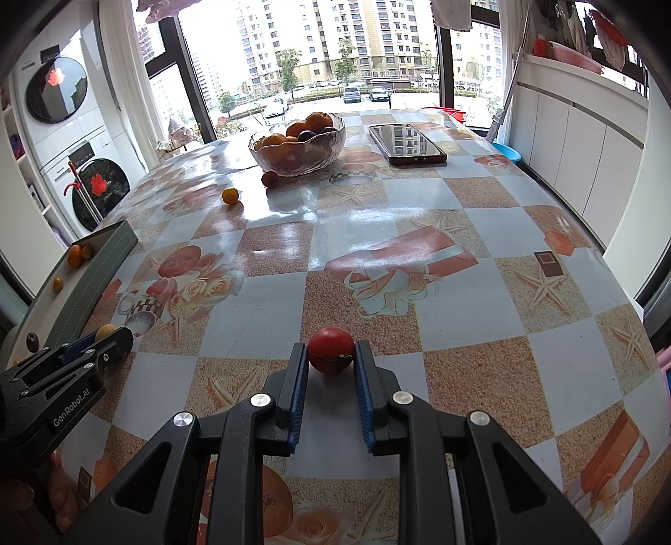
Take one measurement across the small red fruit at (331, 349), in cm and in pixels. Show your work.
True span ~ 2.3 cm
Edge pixels: (331, 326), (331, 375)
Apparent span = 375 - 326 = 49 px
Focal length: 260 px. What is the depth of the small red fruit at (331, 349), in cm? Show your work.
Distance = focal length * true span / apparent span = 260 * 2.3 / 49 = 12.2 cm
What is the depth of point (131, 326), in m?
0.17
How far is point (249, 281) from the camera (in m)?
0.18
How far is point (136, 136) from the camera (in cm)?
122.1
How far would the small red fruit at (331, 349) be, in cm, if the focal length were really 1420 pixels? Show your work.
Distance = focal length * true span / apparent span = 1420 * 2.3 / 49 = 66.7 cm
